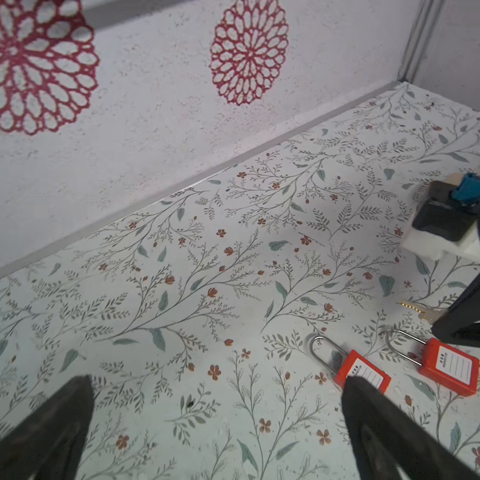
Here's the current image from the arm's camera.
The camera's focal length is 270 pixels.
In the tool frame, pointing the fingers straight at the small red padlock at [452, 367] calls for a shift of 10 inches to the right and 6 inches down.
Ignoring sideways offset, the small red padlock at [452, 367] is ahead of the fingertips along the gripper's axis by 5 inches.
